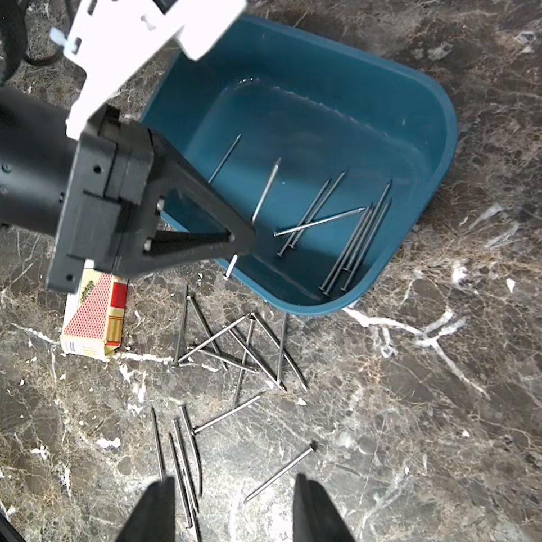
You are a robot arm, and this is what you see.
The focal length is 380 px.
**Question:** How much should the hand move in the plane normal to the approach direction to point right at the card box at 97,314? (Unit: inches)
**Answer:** Left: 5.4 in, then down: 4.6 in.

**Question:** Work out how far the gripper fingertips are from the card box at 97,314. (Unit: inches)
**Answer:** About 12.8 in.

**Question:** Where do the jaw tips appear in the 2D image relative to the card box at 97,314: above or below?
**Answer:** Below.

